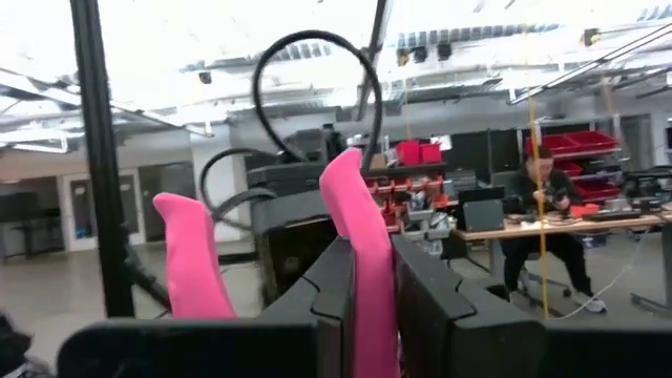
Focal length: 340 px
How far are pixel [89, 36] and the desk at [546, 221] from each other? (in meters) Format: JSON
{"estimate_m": 2.476}
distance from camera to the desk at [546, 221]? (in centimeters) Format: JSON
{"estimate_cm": 220.1}
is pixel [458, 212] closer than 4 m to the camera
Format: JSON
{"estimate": true}
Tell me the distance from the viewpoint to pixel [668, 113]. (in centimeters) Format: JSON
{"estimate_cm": 439.9}
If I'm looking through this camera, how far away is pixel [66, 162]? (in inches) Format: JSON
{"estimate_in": 181.5}
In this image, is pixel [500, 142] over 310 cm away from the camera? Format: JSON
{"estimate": true}
